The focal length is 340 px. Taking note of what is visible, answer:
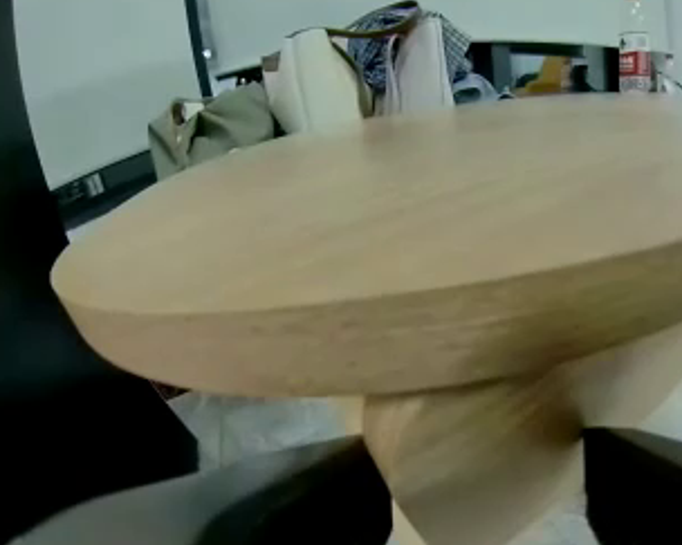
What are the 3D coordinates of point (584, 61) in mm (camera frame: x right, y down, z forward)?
(1078, -1058, 1157)

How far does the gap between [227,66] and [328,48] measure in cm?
34.9

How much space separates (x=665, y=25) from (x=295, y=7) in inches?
56.81

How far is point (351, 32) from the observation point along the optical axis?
22.88 inches

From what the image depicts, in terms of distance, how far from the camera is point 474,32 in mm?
802

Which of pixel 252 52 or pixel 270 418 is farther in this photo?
pixel 252 52

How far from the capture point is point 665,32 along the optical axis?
759mm

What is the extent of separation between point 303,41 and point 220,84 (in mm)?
357

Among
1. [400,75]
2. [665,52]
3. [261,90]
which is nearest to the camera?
[400,75]

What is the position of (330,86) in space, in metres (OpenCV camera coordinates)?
(-0.038, -0.349, 0.617)

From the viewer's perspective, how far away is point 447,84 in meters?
0.581

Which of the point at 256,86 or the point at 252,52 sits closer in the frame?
the point at 256,86

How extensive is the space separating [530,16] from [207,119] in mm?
959

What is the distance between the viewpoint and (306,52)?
595mm

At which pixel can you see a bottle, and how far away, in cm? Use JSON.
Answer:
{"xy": [633, 37], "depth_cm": 38.6}

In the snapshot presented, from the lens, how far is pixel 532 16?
0.774 m

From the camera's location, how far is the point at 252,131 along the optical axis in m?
0.642

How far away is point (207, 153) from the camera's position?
0.595 metres
